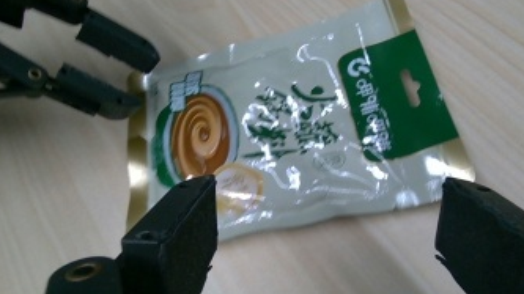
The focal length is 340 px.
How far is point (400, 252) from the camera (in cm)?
17.2
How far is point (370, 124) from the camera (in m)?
0.19
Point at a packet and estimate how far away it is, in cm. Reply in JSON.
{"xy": [299, 132], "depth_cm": 19.1}
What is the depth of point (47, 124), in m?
0.24
